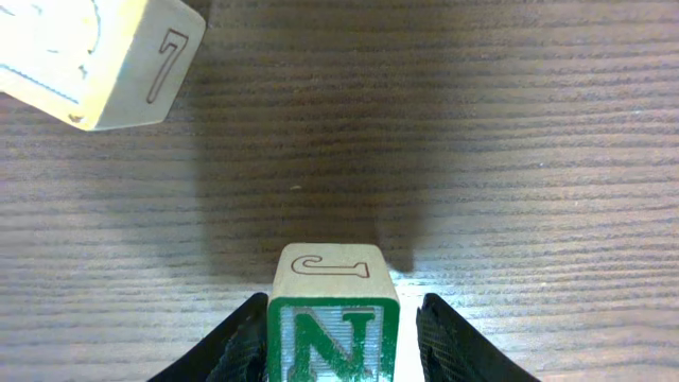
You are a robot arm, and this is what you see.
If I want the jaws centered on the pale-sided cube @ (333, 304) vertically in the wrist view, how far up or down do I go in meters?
0.016 m up
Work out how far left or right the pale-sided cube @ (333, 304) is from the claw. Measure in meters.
0.001 m to the left
